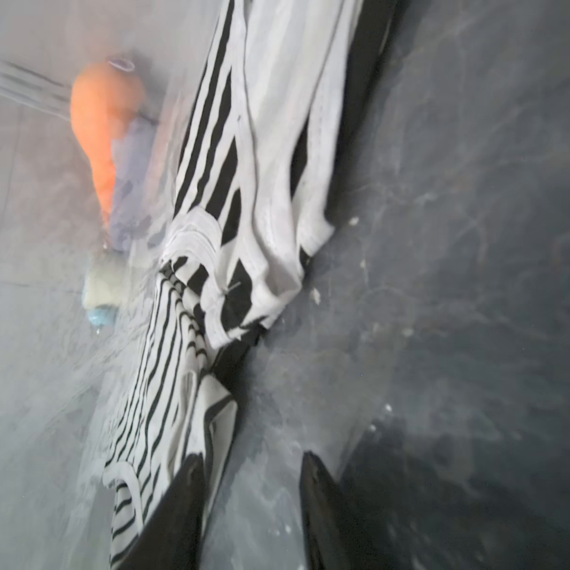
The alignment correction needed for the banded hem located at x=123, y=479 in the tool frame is 11.1 cm left and 15.8 cm down.
